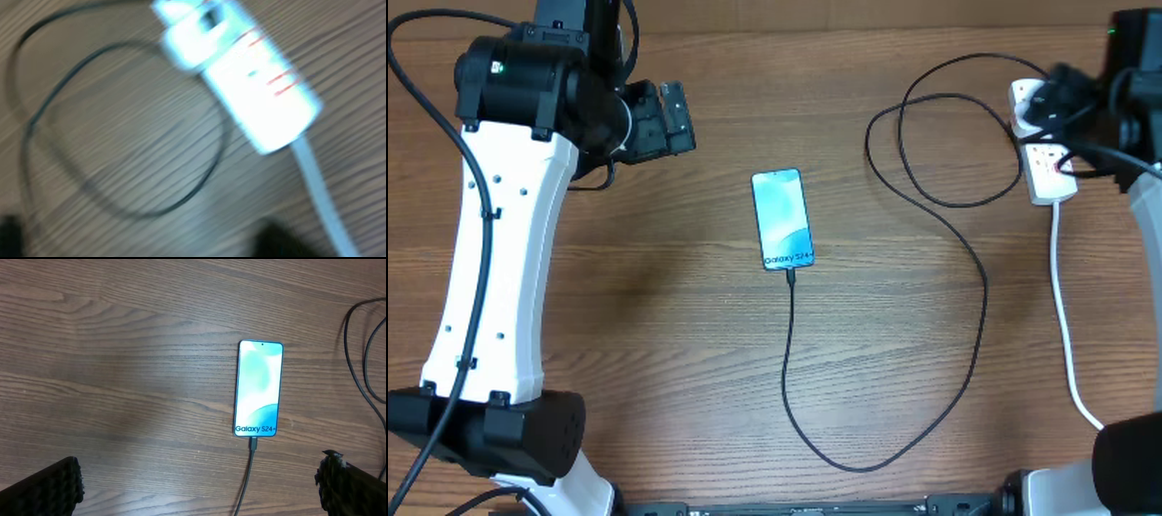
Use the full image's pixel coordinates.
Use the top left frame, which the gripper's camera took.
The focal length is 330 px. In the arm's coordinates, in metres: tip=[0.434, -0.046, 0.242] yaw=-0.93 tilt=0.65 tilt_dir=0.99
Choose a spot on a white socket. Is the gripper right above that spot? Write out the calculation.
White socket: pixel (239, 60)
Where the gripper would land: (212, 186)
Gap right in the picture ≈ 0.032 m
Gap up in the picture ≈ 0.120 m
Picture right, in the arm's axes = (cos(yaw), sin(yaw)) = (cos(-0.93), sin(-0.93)) = (0.598, -0.802)
Picture up, in the arm's axes = (-sin(yaw), cos(yaw)) = (0.802, 0.598)
Move = gap right × picture right + gap up × picture up = 0.032 × (0.598, -0.802) + 0.120 × (0.802, 0.598) = (0.115, 0.046) m
Goal = tip + move = (0.434, -0.046) + (0.115, 0.046) = (0.549, 0.000) m
Length of the move = √(0.115² + 0.046²) = 0.124 m
Lined up (within 0.02 m)? 0.124 ≥ 0.02, so no
